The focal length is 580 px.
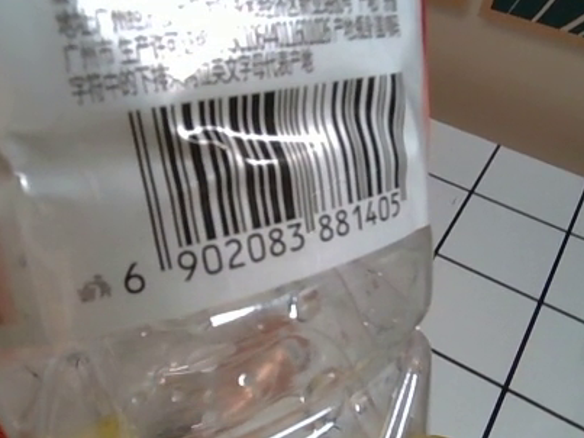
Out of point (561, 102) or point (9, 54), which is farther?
point (561, 102)

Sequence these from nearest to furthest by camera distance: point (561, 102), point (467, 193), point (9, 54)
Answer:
point (9, 54) < point (467, 193) < point (561, 102)

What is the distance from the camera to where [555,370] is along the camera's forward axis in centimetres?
46.7

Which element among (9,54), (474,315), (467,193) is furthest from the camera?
(467,193)

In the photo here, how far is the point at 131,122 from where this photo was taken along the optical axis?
0.233ft

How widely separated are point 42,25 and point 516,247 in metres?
0.551

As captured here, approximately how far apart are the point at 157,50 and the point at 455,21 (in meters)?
0.669

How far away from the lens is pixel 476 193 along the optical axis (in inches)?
23.82

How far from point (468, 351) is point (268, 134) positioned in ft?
1.441

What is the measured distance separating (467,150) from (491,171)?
0.131ft

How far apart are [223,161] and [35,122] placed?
0.024 meters

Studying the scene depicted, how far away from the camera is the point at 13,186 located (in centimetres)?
6.7

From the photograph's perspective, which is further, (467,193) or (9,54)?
(467,193)

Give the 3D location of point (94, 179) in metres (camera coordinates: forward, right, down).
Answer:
(0.071, -0.025, -0.005)

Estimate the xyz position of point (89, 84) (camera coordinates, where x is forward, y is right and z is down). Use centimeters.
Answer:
(6.8, -2.4, -1.6)

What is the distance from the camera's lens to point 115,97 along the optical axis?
0.070 m

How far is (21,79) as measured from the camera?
6.5 cm

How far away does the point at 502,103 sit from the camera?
69.9 centimetres

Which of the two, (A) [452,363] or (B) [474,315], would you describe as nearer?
(A) [452,363]

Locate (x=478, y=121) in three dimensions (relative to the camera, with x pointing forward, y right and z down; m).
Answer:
(0.726, 0.230, -0.120)

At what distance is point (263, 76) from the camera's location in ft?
0.256

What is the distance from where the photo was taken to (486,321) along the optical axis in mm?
496

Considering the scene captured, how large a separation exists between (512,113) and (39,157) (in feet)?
2.314
